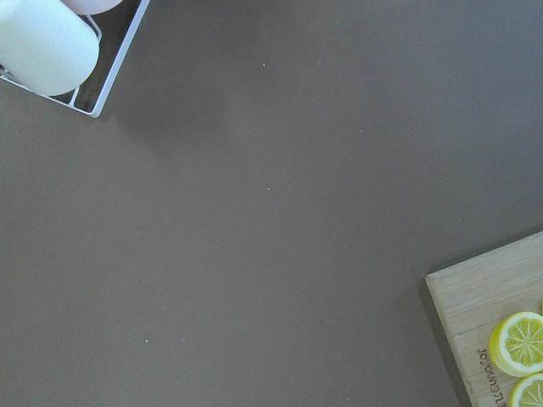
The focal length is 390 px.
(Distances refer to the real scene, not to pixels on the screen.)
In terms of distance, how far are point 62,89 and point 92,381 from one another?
0.959ft

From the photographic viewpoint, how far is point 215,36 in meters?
0.428

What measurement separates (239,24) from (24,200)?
29.8cm

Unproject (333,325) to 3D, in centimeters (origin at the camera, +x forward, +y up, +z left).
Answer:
(41.7, -12.6, -6.5)

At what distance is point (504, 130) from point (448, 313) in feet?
0.681

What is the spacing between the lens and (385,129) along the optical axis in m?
0.427

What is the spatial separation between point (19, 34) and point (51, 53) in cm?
2.8

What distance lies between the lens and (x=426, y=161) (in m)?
0.426

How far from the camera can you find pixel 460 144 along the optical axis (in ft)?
1.402

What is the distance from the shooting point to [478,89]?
0.430m

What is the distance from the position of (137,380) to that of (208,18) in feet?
1.291

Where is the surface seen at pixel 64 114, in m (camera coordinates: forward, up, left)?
(0.423, 0.099, 0.222)

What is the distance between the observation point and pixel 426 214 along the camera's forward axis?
1.389 ft

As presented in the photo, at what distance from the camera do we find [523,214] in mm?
425

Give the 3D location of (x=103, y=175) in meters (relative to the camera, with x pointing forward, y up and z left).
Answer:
(0.420, 0.033, 0.180)

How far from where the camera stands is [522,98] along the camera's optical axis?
431 mm

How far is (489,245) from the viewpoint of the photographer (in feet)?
1.387

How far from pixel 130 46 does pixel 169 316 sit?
293mm
